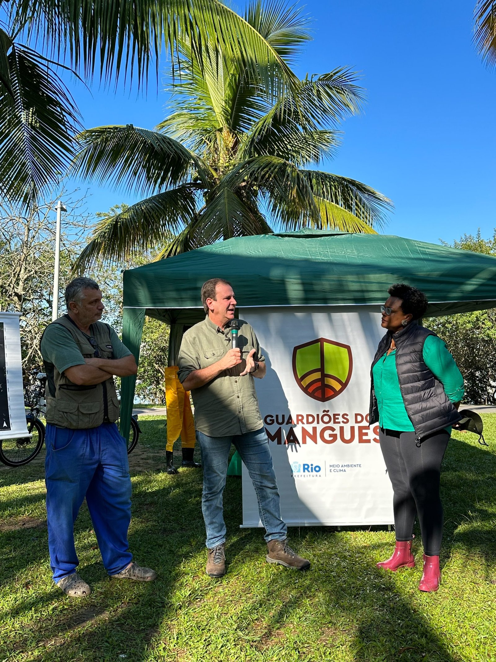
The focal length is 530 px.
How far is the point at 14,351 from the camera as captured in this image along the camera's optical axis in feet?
15.4

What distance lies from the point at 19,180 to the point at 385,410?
495 centimetres

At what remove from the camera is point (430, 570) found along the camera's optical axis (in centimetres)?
332

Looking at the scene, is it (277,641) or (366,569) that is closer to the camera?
(277,641)

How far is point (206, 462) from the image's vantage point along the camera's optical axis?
3.63m

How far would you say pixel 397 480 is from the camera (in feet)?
11.8

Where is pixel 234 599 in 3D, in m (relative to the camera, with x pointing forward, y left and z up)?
(3.27, 0.08, -1.66)

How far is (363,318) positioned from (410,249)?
85cm

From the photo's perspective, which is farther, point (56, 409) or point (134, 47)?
point (134, 47)

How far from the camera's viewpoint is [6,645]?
9.20 feet

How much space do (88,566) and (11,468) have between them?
4390 millimetres

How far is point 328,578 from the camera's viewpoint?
356 centimetres

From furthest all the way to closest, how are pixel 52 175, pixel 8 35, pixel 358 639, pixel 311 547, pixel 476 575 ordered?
pixel 52 175 → pixel 8 35 → pixel 311 547 → pixel 476 575 → pixel 358 639

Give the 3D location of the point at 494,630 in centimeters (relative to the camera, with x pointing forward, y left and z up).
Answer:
(287, -134, -163)

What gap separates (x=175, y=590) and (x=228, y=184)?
7701mm

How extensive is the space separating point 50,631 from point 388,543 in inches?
101

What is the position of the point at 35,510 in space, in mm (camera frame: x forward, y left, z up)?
(5285, 2131, -1795)

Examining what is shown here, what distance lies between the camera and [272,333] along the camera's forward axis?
4.59m

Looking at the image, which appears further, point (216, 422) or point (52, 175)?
point (52, 175)

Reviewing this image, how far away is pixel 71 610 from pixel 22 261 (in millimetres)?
18349

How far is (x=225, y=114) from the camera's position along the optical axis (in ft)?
38.1

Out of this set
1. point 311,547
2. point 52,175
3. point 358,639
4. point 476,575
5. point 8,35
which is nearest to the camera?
point 358,639

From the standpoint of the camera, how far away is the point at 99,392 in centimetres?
339
